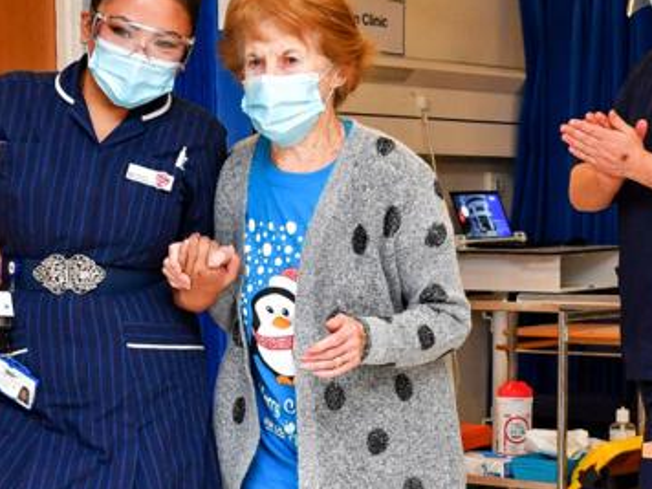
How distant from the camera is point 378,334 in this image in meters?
2.20

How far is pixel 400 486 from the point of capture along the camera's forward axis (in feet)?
7.52

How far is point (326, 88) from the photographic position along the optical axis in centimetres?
234

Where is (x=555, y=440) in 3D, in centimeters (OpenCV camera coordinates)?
(60, 51, 457)

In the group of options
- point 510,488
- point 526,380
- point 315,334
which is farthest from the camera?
point 526,380

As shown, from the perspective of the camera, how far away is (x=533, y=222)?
6.57 meters

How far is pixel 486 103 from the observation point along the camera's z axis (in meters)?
6.59

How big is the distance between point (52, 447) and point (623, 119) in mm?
1380

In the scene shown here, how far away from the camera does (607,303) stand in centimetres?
444

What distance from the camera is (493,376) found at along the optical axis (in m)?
5.14

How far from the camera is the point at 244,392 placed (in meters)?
2.35

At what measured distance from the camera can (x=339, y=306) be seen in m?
2.29

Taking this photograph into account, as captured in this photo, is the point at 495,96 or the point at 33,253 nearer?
the point at 33,253

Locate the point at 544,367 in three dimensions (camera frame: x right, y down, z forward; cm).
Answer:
(79, 44, 633)

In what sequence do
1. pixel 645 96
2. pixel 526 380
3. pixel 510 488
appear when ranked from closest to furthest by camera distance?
pixel 645 96
pixel 510 488
pixel 526 380

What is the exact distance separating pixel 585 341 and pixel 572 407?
59 centimetres

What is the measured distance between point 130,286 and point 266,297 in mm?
224

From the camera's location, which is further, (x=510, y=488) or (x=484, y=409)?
(x=484, y=409)

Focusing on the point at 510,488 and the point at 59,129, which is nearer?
the point at 59,129

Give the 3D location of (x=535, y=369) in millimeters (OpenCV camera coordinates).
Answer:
(754, 448, 6344)

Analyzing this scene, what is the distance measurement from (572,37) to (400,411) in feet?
14.5

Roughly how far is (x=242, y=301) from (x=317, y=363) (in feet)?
0.76

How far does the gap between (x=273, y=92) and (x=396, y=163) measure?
19cm
